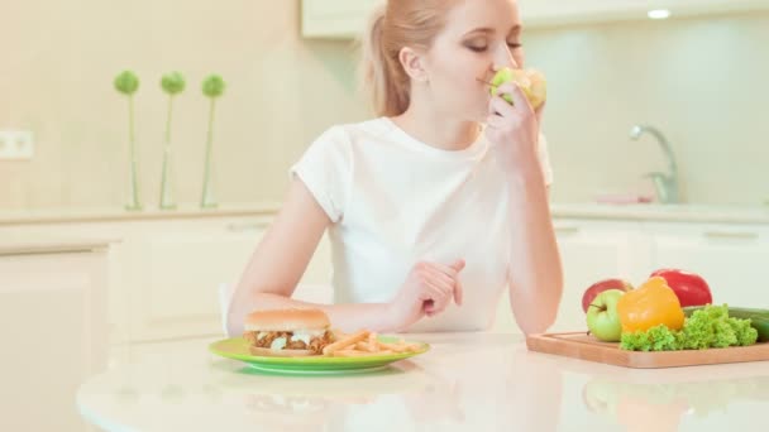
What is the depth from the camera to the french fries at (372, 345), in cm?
160.1
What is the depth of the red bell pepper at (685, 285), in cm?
197.5
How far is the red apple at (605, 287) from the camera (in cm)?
193.7
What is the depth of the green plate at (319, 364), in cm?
157.7
